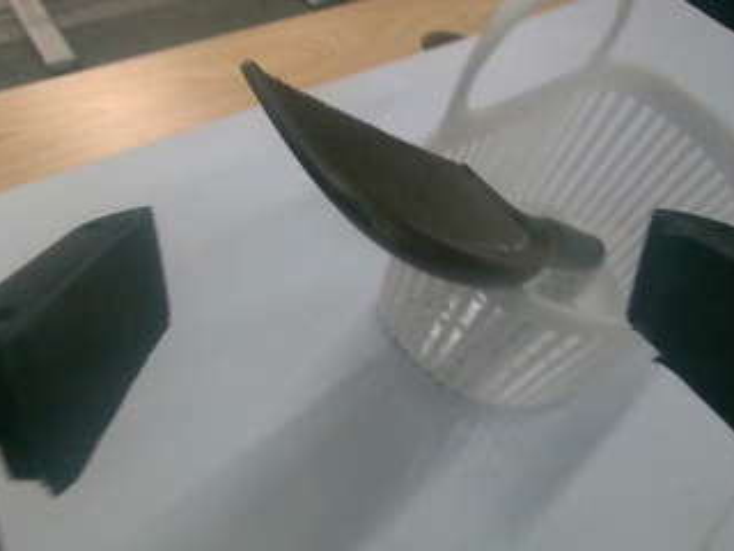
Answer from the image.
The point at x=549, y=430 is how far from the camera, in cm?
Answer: 21.1 centimetres
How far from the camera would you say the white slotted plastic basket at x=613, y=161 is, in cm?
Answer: 23.0 centimetres
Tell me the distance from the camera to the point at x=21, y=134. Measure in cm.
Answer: 27.9 centimetres
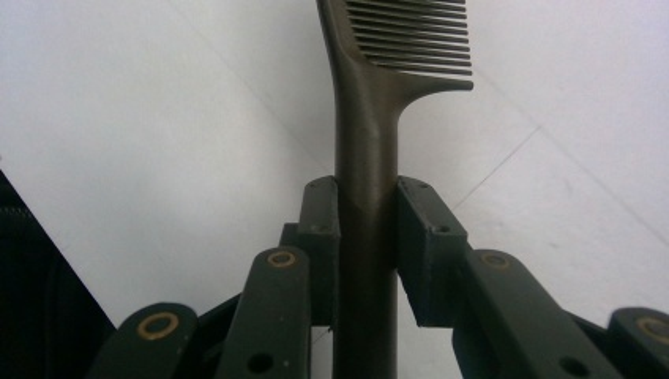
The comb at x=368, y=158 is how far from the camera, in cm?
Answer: 8.4 centimetres
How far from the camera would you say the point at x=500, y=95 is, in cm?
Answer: 17.2 centimetres
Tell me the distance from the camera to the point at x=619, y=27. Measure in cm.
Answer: 18.4 centimetres
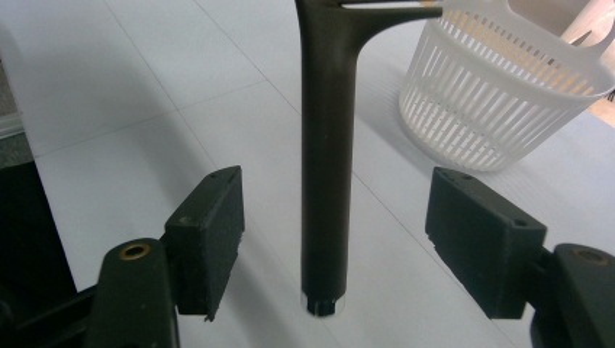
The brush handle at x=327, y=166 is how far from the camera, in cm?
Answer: 8.1 centimetres
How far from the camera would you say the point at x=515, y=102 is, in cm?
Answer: 21.2 centimetres
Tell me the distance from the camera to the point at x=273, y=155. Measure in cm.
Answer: 26.0 centimetres
